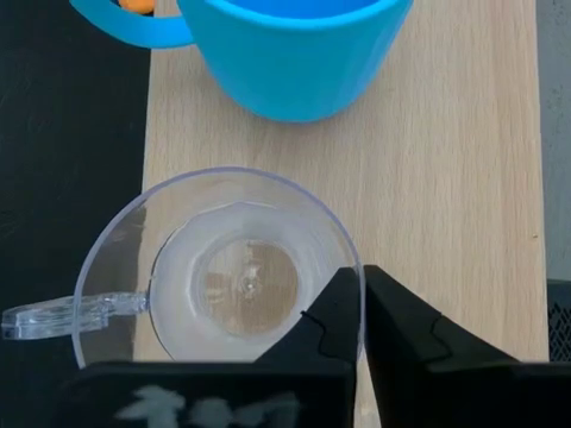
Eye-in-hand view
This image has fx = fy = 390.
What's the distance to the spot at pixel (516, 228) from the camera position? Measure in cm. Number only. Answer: 16.7
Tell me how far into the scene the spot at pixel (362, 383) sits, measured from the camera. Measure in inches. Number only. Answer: 6.7
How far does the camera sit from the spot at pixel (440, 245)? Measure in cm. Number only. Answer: 17.0
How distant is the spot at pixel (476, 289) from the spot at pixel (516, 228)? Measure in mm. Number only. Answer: 34
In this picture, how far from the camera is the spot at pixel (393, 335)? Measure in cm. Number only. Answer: 6.7
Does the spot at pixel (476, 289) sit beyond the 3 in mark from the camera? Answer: Yep.
